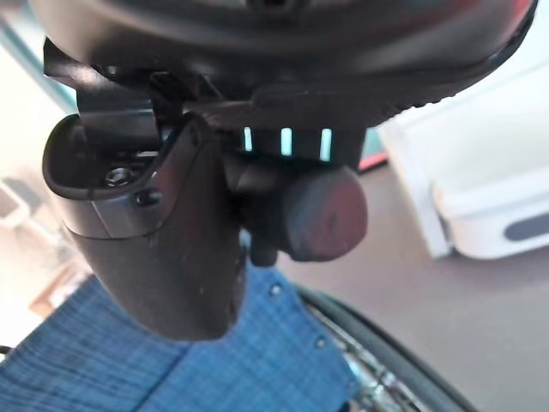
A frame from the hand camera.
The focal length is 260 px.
Which one's further back, the spot at pixel <180, 269> or the spot at pixel <407, 389>?
the spot at pixel <407, 389>
